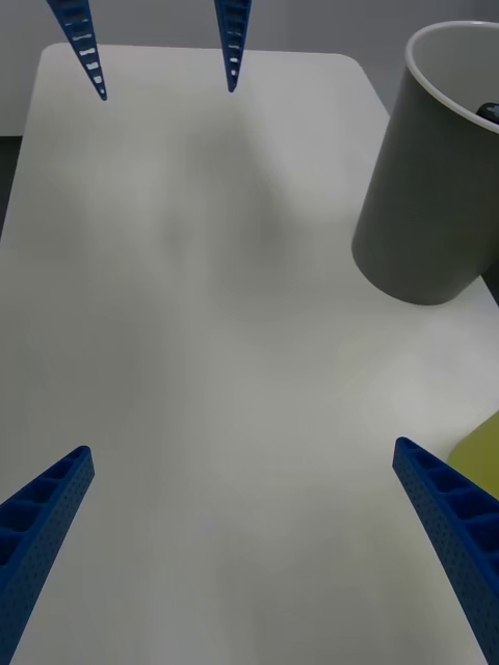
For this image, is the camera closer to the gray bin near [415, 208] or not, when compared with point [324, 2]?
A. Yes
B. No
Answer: A
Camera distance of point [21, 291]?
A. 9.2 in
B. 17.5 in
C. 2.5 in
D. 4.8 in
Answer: B
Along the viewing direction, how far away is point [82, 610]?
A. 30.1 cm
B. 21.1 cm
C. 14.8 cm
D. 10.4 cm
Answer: A
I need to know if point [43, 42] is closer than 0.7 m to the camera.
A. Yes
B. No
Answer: B
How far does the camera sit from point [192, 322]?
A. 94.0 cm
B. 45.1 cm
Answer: B
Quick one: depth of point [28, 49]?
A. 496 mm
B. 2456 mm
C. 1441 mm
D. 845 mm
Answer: C
